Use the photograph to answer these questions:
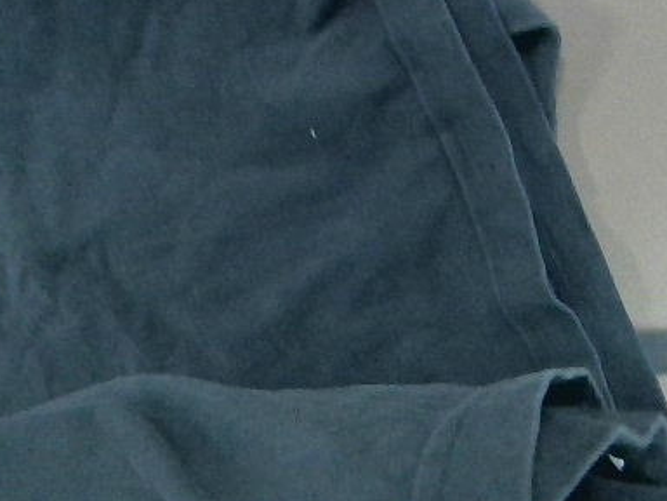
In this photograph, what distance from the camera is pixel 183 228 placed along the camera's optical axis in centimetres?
32.1

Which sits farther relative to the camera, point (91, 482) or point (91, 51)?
point (91, 51)

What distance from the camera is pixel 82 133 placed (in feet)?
1.050

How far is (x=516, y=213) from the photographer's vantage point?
27.7 centimetres

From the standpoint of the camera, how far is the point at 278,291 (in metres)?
0.318

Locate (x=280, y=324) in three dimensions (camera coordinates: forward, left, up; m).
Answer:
(0.322, 0.021, -0.029)

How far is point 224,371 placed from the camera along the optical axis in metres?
0.342

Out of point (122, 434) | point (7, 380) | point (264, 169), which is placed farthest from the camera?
point (7, 380)

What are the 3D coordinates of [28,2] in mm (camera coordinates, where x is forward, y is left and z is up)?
(306, 119, 97)

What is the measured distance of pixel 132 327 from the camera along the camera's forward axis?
1.144 ft

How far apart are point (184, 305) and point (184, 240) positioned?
30mm

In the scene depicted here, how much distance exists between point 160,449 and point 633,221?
0.564ft

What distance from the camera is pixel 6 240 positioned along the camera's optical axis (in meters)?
0.349

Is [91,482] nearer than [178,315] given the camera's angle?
Yes

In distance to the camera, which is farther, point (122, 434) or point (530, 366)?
point (530, 366)

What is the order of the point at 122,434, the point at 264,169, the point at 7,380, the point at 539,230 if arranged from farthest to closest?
the point at 7,380 > the point at 264,169 > the point at 539,230 > the point at 122,434

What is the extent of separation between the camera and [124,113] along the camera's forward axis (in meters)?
0.312

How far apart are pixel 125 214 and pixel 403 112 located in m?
0.124

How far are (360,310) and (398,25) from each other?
10.7 centimetres

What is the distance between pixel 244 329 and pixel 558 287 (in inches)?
4.93

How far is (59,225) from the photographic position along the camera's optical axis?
33.8 cm

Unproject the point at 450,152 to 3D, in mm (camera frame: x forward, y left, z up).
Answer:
(279, -41, 34)

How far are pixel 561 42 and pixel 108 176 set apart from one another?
0.593ft
